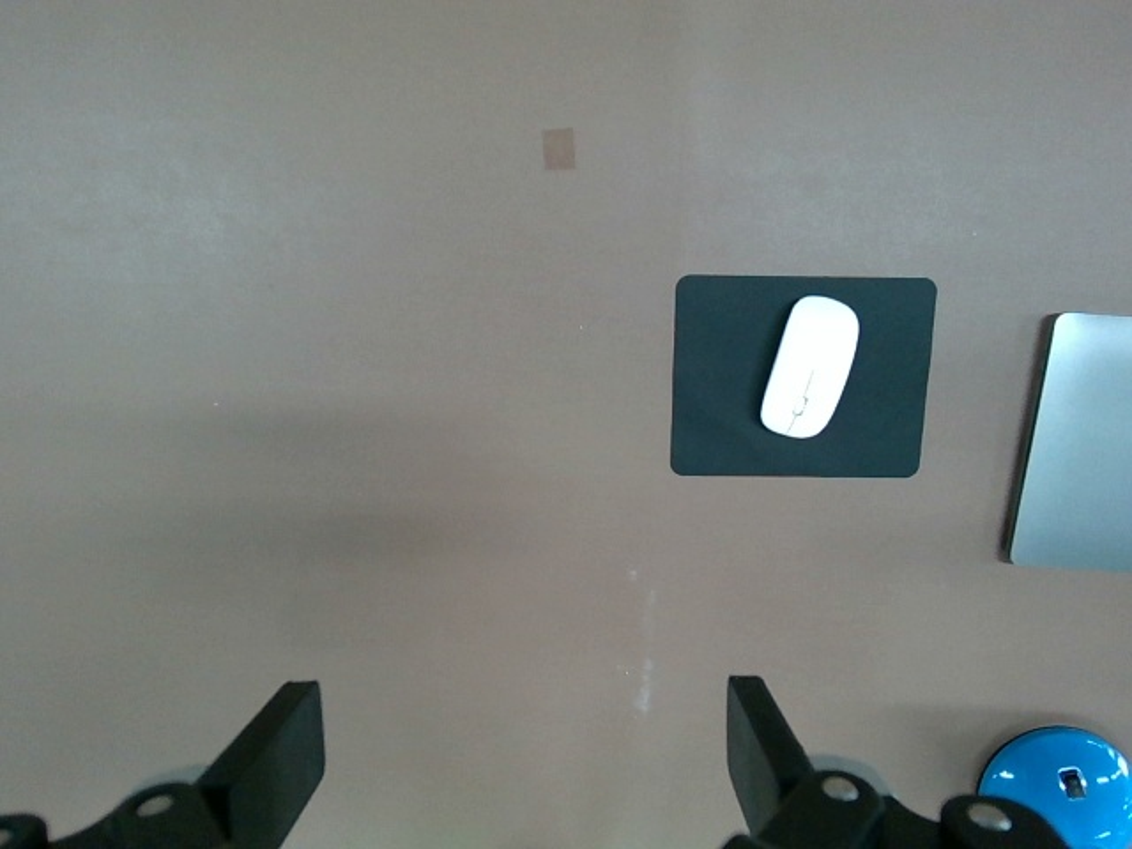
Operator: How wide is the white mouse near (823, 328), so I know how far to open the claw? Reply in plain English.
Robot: The width across the white mouse near (823, 328) works out to 2.3 inches.
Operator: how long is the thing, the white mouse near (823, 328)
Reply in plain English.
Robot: The real-world length of the white mouse near (823, 328) comes to approximately 4.3 inches.
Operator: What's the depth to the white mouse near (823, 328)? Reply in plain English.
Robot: In camera coordinates, the white mouse near (823, 328) has a depth of 20.8 inches.
